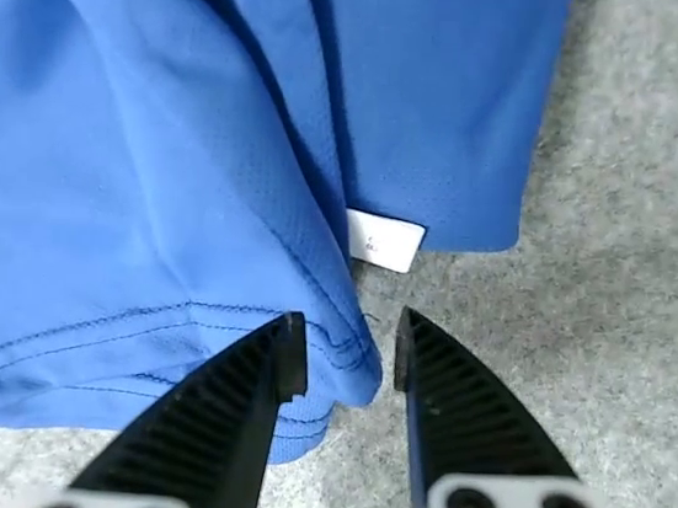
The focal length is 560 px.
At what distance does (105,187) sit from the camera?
153 millimetres

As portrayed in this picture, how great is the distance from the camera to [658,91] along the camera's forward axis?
147mm

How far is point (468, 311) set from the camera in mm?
172

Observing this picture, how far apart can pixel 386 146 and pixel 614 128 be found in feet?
0.217

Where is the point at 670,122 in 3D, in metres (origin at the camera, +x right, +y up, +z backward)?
(0.088, 0.035, -0.151)

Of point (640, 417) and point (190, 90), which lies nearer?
point (190, 90)

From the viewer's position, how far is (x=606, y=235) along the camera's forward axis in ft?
0.536

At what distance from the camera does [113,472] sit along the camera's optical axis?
82 millimetres

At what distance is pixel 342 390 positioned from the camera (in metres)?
0.157

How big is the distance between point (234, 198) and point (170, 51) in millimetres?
36

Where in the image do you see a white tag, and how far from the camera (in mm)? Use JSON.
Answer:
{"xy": [385, 241], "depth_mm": 138}

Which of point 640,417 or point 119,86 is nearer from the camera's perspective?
point 119,86

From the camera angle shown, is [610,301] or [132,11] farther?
[610,301]

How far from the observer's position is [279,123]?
0.408 feet

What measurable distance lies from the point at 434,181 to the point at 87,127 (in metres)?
0.091

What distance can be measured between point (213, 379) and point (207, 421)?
0.012 m

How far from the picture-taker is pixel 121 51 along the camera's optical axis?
0.115 m

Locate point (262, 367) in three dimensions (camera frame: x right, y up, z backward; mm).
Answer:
(-15, -22, -112)
